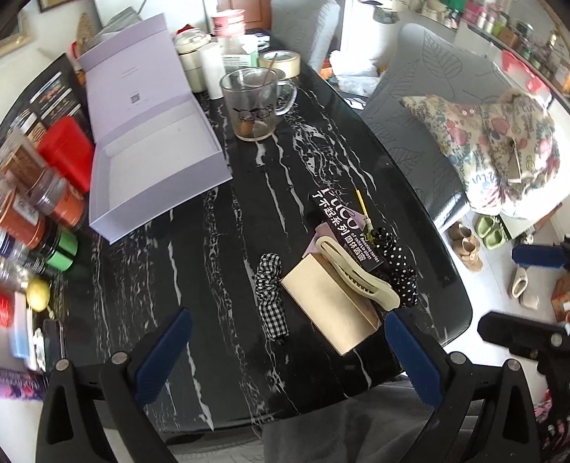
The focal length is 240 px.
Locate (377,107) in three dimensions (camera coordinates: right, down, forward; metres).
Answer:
(0.247, -0.336, 0.530)

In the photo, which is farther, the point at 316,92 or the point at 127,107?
the point at 316,92

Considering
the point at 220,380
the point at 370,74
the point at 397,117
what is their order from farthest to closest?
1. the point at 370,74
2. the point at 397,117
3. the point at 220,380

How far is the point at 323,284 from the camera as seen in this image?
0.215 metres

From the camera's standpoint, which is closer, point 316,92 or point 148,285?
point 148,285

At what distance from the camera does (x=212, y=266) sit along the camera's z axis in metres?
0.277

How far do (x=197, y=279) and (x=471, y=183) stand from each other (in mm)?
454

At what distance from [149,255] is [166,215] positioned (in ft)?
0.210

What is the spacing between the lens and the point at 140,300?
25.7cm

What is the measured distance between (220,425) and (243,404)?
0.041 metres

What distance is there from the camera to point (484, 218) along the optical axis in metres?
1.064

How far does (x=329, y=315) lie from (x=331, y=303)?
12 millimetres

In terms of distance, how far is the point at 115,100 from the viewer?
0.331 m

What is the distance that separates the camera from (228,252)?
0.286m

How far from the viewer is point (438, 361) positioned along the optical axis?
0.202ft

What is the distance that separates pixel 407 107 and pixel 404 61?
0.606 feet

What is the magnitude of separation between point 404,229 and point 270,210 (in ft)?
0.615

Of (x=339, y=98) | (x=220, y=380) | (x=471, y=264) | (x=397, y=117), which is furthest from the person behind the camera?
(x=471, y=264)

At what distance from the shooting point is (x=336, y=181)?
0.332m

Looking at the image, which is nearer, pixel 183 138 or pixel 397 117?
pixel 183 138

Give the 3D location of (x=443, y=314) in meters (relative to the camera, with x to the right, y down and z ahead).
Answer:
(0.206, 0.106, 0.239)

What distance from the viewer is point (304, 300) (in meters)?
0.221

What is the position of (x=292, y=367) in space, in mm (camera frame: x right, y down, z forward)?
(8, 147, 222)
